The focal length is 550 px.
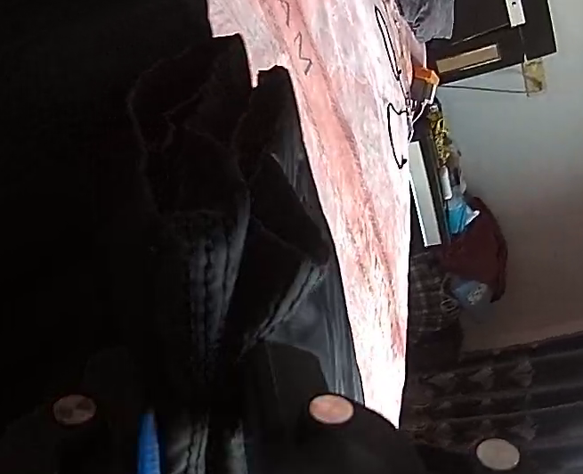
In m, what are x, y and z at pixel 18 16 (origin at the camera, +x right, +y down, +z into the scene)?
(-0.080, -0.065, 0.138)

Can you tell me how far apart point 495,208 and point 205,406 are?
2.48m

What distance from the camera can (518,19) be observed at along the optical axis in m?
1.81

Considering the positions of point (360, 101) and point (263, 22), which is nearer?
point (263, 22)

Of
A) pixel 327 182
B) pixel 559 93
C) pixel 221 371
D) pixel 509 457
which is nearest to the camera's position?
pixel 509 457

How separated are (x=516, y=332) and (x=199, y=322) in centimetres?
303.8

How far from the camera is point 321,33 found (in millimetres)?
614

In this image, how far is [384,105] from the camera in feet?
3.26

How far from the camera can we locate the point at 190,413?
90 mm

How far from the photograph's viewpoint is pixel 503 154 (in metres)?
2.21

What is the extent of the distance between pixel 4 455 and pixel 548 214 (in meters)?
2.61

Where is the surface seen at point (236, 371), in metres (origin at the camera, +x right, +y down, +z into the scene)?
(-0.009, 0.024, 0.094)

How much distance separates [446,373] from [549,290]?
2.227 ft

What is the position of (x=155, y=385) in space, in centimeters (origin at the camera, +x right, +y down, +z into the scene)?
(-2.3, 2.6, 9.0)

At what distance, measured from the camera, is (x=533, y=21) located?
181.7cm

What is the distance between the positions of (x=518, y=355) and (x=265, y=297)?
2.90 meters

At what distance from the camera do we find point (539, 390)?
8.045 feet

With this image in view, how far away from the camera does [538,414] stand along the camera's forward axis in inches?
92.83

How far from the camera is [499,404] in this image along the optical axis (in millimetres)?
2481

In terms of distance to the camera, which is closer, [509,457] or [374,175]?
[509,457]

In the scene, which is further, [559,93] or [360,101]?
[559,93]

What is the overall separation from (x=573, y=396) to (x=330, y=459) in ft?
9.07

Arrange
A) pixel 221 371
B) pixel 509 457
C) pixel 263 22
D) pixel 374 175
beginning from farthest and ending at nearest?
pixel 374 175
pixel 263 22
pixel 221 371
pixel 509 457
